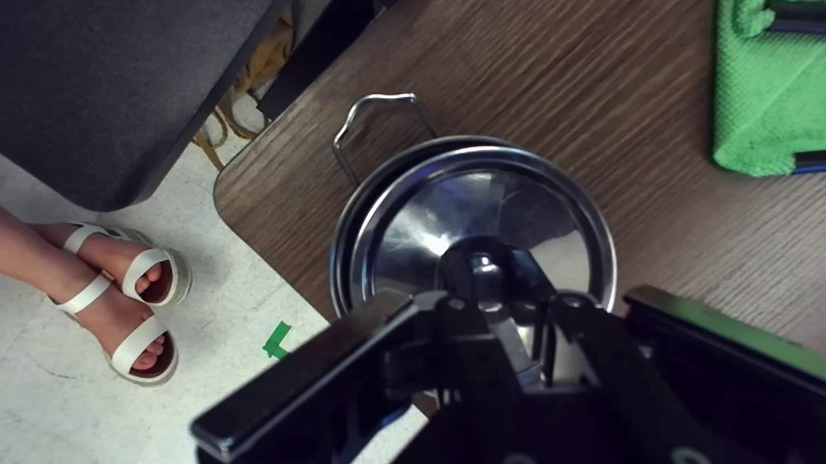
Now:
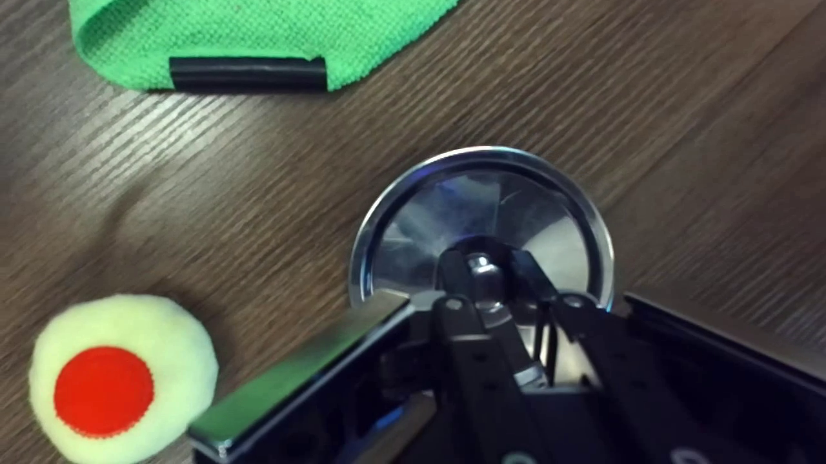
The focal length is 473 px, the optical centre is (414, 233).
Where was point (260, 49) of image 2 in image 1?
out of view
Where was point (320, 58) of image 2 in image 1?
out of view
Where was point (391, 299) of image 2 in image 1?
moved
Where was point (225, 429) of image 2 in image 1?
on the gripper
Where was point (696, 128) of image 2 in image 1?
out of view
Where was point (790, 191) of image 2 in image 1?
out of view
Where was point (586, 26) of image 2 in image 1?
out of view
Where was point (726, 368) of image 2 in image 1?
on the gripper
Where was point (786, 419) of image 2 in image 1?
on the gripper
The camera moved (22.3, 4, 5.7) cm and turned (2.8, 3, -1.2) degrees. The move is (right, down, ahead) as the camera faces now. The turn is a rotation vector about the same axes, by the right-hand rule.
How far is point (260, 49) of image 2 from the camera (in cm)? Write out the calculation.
Match in image 1: out of view, so can't triangulate
Estimated depth ≈ 15.9 cm
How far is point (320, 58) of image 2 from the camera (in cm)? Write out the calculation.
Match in image 1: out of view, so can't triangulate
Estimated depth ≈ 15.9 cm
